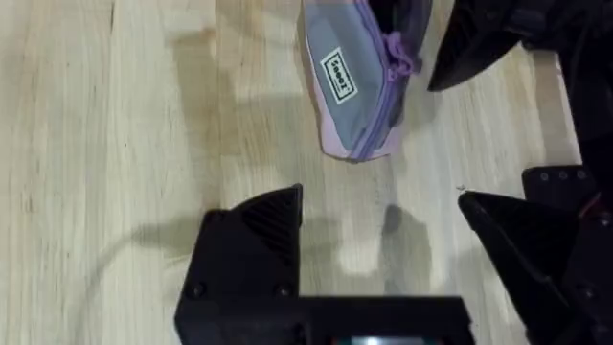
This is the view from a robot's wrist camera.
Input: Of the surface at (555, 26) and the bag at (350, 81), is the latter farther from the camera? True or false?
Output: False
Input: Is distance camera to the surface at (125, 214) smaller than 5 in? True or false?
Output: False
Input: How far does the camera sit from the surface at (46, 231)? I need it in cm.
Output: 27.5 cm
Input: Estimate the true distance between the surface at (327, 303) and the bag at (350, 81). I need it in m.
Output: 0.200 m
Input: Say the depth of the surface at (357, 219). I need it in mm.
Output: 311 mm
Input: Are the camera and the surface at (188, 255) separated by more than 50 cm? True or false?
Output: False
